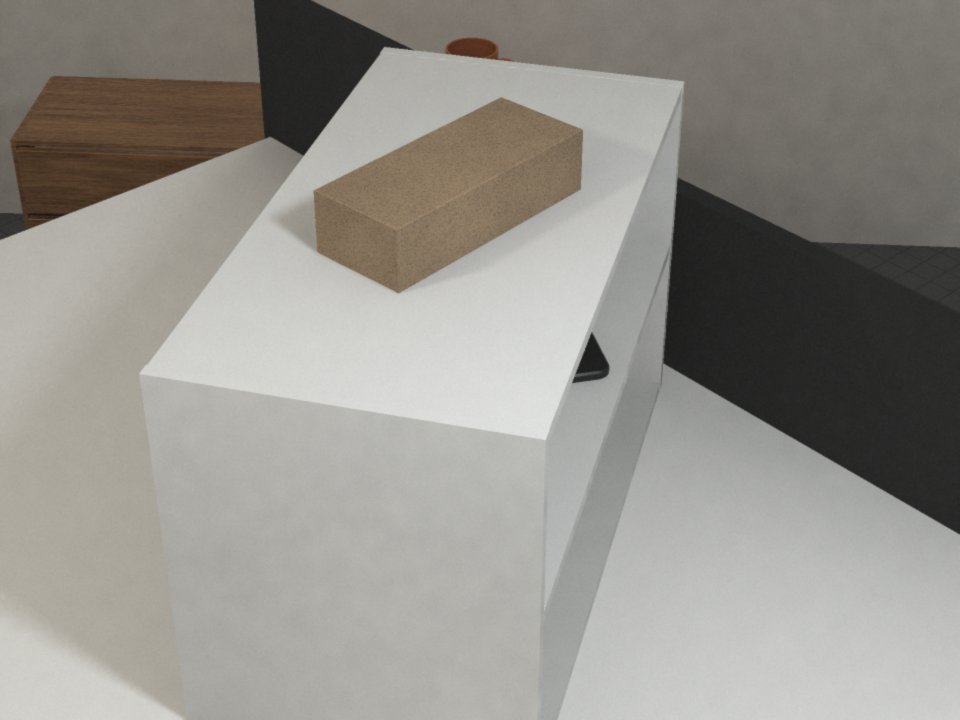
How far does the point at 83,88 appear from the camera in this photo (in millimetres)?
2517

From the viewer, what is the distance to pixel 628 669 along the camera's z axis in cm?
124.2

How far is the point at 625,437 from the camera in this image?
4.770 ft

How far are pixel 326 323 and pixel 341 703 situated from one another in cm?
26.5

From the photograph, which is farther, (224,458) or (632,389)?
(632,389)

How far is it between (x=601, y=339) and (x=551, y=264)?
0.645 feet

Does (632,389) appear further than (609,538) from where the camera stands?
Yes

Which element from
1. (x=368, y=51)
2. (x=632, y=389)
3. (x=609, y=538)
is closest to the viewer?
(x=609, y=538)

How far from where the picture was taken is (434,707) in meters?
1.125

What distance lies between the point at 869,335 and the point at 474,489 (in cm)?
47.6

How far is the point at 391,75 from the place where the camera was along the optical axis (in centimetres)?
137.2

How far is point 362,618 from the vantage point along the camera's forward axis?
1096 mm

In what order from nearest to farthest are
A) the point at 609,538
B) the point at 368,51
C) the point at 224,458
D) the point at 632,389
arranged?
the point at 224,458
the point at 609,538
the point at 632,389
the point at 368,51

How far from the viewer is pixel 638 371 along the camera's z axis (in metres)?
1.519

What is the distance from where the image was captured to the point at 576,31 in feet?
9.935

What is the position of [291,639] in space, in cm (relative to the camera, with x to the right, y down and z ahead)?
(-12.5, 18.5, 112.4)

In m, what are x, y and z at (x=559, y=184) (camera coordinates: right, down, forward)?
(0.056, -0.123, 1.193)

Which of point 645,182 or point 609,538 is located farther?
point 609,538

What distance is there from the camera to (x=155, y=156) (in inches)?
93.12

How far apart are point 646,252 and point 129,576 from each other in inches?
19.58

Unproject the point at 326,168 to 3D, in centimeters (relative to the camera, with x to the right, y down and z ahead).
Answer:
(-11.2, -14.0, 124.3)

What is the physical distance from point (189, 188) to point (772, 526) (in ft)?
2.571

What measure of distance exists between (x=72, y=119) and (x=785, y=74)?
1.297 meters
